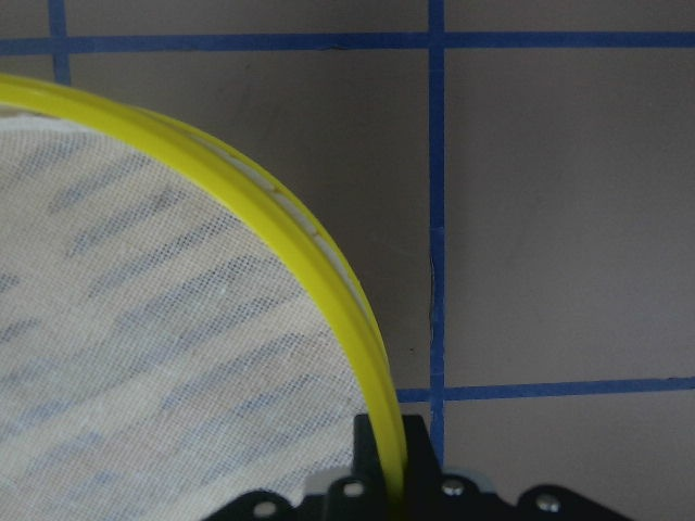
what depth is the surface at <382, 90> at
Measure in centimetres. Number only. 32.3
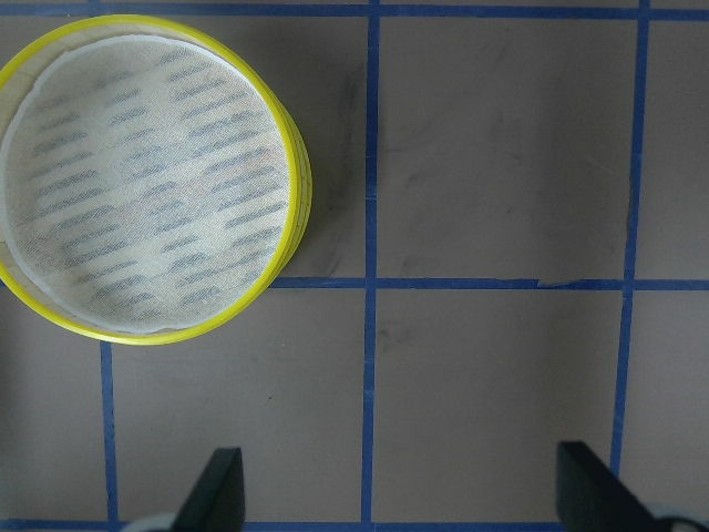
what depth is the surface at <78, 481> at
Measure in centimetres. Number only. 48.9
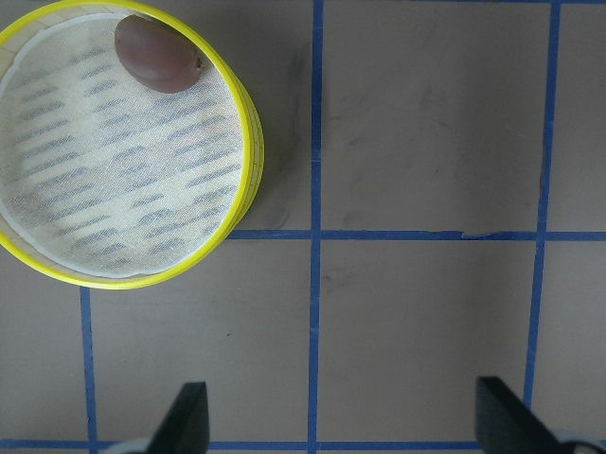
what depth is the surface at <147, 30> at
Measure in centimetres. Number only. 31.7
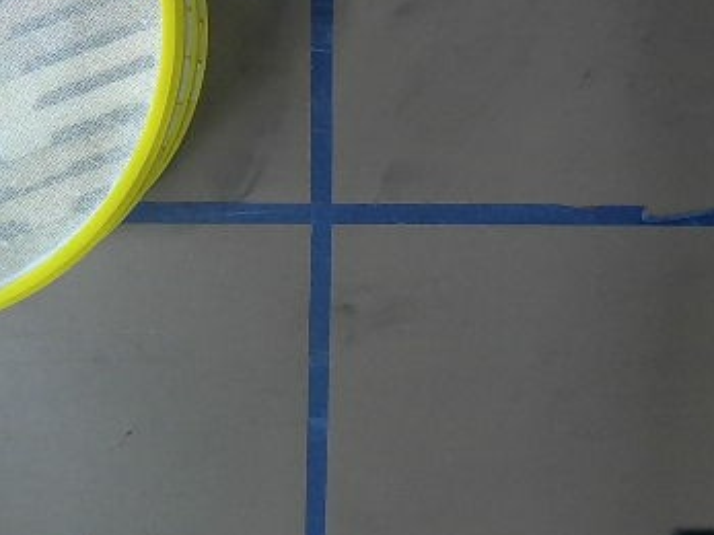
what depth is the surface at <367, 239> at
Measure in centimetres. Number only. 45.6
